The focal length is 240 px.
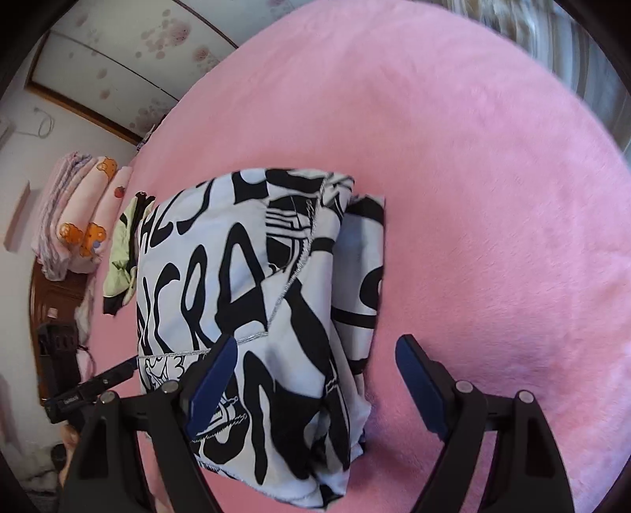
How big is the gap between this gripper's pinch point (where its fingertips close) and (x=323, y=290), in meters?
0.027

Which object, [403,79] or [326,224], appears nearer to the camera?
[326,224]

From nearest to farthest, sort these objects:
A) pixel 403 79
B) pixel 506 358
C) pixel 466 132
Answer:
1. pixel 506 358
2. pixel 466 132
3. pixel 403 79

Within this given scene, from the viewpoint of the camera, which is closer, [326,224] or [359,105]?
[326,224]

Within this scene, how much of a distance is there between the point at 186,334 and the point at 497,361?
0.226 metres

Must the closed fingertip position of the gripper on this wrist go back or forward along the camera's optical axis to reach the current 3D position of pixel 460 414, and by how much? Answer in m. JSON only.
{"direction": "back", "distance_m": 0.075}

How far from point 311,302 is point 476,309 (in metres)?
0.094

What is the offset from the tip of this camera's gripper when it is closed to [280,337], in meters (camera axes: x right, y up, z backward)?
(-0.021, 0.000, -0.003)

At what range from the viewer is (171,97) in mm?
1346

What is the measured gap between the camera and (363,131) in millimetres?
182

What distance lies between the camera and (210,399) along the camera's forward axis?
0.076m

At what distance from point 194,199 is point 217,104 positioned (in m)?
0.457

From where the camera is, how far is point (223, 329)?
15.9 cm

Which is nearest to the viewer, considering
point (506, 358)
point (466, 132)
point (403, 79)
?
point (506, 358)

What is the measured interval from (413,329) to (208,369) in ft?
0.361

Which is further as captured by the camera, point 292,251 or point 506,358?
point 292,251

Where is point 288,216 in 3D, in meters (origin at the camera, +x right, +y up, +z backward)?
(-0.020, 0.039, -0.162)

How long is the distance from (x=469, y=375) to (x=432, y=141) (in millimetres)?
162

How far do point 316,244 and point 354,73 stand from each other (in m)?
0.240

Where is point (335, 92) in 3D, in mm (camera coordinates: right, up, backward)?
(21, 206, -219)

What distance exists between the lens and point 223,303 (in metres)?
0.165

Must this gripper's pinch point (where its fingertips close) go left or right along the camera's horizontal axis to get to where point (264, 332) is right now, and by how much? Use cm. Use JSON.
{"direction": "left", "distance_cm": 3.3}

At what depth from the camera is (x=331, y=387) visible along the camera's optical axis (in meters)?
0.119

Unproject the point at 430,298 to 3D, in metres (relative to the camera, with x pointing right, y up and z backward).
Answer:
(0.067, -0.015, -0.128)

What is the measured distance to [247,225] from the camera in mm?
168

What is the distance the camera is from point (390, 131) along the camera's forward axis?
168 millimetres

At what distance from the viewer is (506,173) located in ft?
0.368
